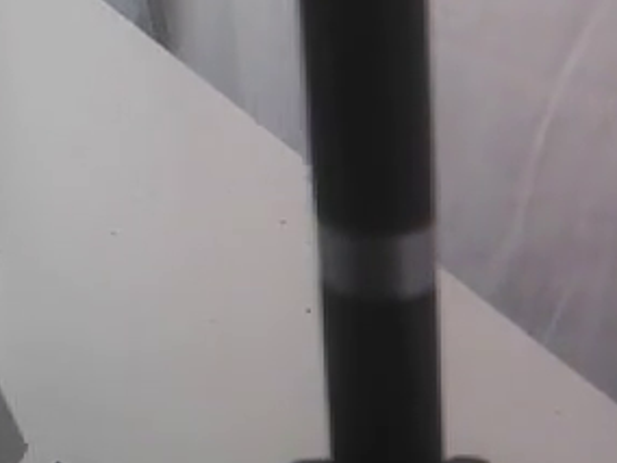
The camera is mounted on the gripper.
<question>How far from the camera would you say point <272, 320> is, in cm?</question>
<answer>I'd estimate 50.7 cm.</answer>
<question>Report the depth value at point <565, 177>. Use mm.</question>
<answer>Roughly 602 mm.</answer>
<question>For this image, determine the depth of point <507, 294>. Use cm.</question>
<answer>The camera is 67.8 cm from point <507, 294>.</answer>
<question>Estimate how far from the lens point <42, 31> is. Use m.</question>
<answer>Close to 0.885 m.</answer>
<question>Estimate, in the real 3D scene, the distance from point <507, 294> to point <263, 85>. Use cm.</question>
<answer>I get 35.4 cm.</answer>
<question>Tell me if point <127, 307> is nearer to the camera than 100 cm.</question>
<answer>Yes</answer>
